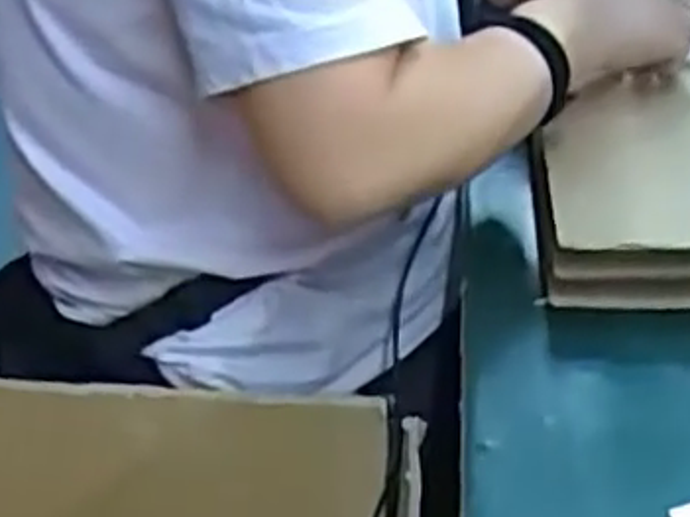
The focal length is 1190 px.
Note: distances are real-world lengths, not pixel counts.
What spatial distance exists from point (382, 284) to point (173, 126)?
0.594 ft

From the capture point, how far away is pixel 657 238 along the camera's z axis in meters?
0.65

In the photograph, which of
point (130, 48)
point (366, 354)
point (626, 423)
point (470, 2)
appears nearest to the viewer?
point (626, 423)

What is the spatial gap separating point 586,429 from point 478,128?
0.18 meters

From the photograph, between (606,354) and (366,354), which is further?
(366,354)

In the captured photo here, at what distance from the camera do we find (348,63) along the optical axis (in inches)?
24.10

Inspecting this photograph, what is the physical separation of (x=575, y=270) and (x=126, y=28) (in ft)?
0.96

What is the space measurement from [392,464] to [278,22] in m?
0.30

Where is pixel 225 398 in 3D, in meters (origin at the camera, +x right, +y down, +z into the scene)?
(-0.074, 0.088, 0.756)

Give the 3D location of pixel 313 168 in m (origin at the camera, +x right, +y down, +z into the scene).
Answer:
(-0.016, -0.048, 0.646)

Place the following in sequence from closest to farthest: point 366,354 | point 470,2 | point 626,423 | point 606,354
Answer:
point 626,423
point 606,354
point 366,354
point 470,2

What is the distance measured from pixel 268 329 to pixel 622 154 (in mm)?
258

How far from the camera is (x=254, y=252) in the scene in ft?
2.57

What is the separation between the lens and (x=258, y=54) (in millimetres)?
636

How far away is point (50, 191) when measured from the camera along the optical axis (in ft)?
2.67

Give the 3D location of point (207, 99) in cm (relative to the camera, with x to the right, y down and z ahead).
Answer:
(-7.3, -8.6, 66.7)

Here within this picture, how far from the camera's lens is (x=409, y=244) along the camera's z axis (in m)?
0.85

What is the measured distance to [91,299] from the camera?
827 mm

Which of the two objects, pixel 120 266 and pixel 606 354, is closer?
pixel 606 354

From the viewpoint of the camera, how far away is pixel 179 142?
2.425ft

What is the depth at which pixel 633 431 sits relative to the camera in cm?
57.5

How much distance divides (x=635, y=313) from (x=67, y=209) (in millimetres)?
380

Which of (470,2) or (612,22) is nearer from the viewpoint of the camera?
(612,22)
